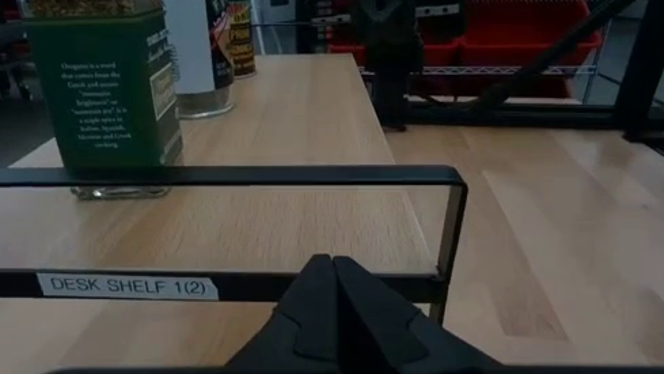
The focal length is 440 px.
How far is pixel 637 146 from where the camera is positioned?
66.9cm

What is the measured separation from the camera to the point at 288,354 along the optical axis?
60 millimetres

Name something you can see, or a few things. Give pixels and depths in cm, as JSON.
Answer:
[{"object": "white label", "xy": [125, 286], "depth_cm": 13.8}]

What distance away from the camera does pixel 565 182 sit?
0.554 m

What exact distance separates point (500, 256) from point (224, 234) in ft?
1.056

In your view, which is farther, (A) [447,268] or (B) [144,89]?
(B) [144,89]

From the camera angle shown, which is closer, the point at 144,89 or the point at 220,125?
the point at 144,89

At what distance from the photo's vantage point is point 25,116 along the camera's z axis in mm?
3099

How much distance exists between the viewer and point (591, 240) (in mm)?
443

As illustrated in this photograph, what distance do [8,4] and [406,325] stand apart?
3.937m

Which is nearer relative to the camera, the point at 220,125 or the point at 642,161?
the point at 220,125

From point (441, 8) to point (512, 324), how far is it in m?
0.365

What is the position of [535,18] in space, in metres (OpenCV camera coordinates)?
(0.857, -0.712, 1.949)

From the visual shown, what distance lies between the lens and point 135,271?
0.458 ft

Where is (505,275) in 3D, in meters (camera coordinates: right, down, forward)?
(0.150, 0.077, 0.392)

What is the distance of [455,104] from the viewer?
77.1cm

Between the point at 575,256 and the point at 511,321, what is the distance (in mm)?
124

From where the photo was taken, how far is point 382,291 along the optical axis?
3.32 inches
